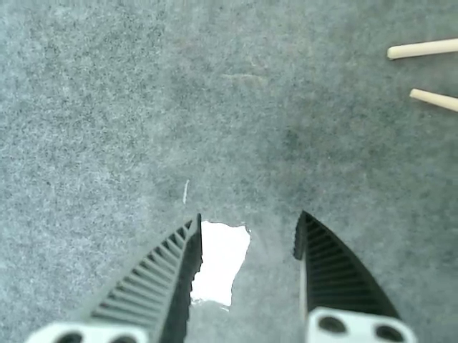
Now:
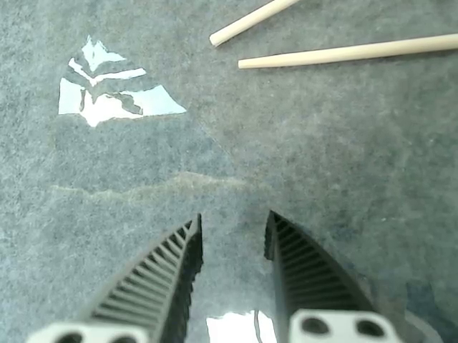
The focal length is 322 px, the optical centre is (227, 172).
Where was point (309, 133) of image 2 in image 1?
[449, 177]
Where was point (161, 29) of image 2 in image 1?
[331, 11]
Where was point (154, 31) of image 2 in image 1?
[323, 11]
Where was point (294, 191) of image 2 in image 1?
[416, 223]
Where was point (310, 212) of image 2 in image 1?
[424, 243]
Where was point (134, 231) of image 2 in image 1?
[256, 211]
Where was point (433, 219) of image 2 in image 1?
out of view
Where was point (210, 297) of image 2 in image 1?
hidden
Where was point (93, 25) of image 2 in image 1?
out of view
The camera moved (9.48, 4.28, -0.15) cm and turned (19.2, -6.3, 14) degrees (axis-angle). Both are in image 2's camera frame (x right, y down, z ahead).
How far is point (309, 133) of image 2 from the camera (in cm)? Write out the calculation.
Match in image 1: (449, 177)
Lens distortion: small
With the camera's turn undone = (449, 177) rotated by (-19.2, 6.3, -14) degrees = (523, 226)
Disparity in x = 523 - 309 = 214 px
Pixels from centre = 523 - 227 = 296 px
Depth = (focal length × move right - pixels from centre × move ahead) / disparity = (322 × 9.48 - 296 × (-0.15)) / 214 = (3052.56 - (-44.4)) / 214 = 3096.96 / 214 = 14.5 cm
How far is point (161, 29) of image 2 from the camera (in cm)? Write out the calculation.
Match in image 1: (331, 11)
Lens distortion: small
With the camera's turn undone = (331, 11) rotated by (-19.2, 6.3, -14) degrees = (330, 104)
Disparity in x = 330 - 161 = 169 px
Pixels from centre = 330 - 227 = 103 px
Depth = (focal length × move right - pixels from centre × move ahead) / disparity = (322 × 9.48 - 103 × (-0.15)) / 169 = (3052.56 - (-15.45)) / 169 = 3068.01 / 169 = 18.2 cm
